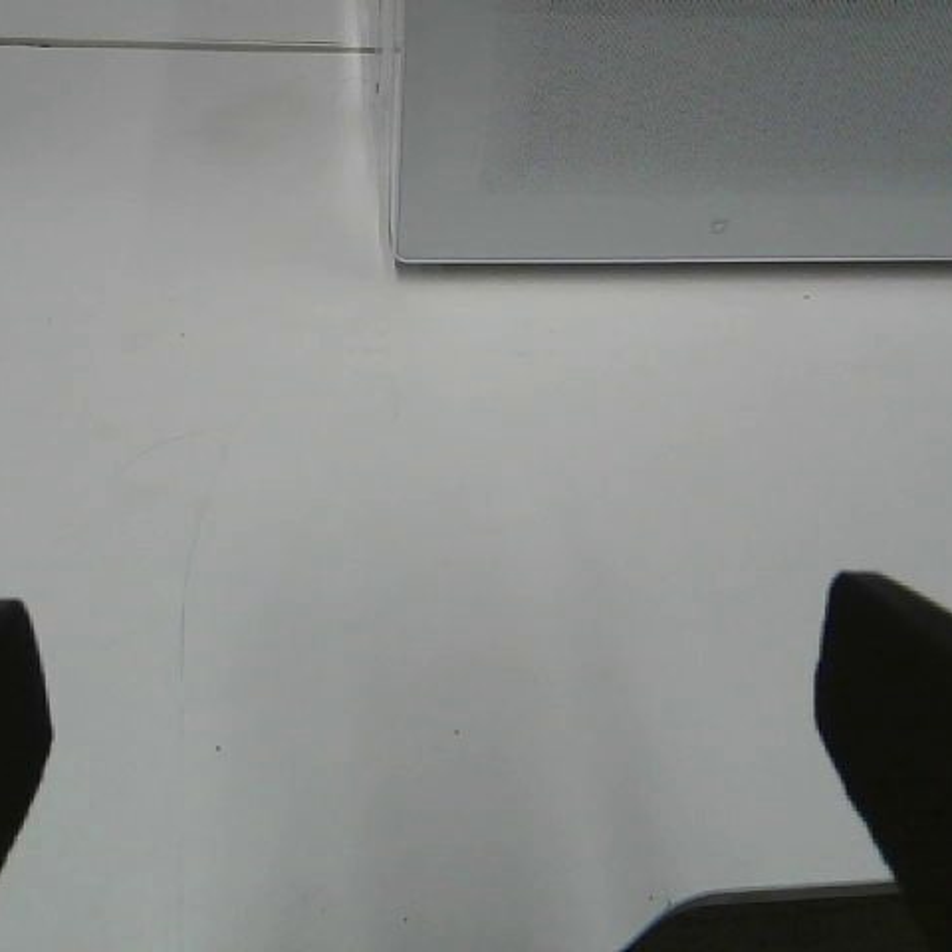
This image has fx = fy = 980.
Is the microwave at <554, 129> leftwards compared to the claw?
no
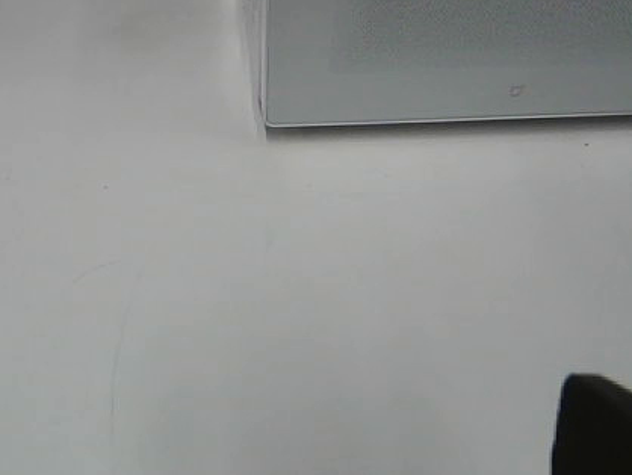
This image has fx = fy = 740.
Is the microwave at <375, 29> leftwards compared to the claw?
no
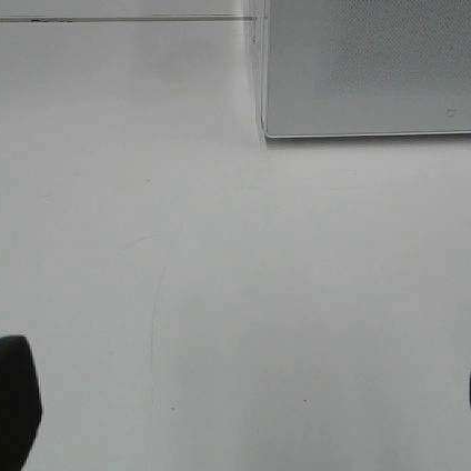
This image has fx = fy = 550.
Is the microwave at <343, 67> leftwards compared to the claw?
no
